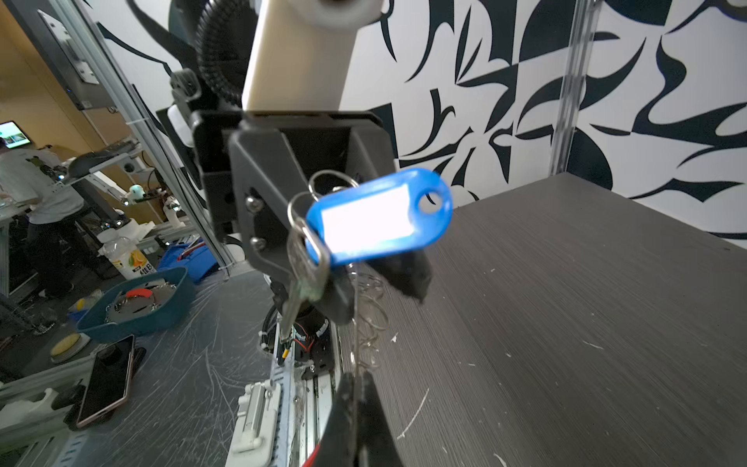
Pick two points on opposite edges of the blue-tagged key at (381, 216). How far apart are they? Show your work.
True size ~ 2.1 cm
Opposite edges: (371, 181), (392, 254)
Size in the image = sqrt((392 - 371)**2 + (254 - 181)**2) = 76 px
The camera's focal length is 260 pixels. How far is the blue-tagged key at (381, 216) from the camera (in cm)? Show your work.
Distance from the camera = focal length * true size / size in the image = 260 * 2.1 / 76 = 7.2 cm
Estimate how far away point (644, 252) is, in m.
0.483
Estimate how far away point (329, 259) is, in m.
0.087
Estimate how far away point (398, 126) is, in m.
0.673
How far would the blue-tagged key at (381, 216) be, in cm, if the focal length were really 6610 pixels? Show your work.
Distance from the camera = focal length * true size / size in the image = 6610 * 2.1 / 76 = 182.6 cm
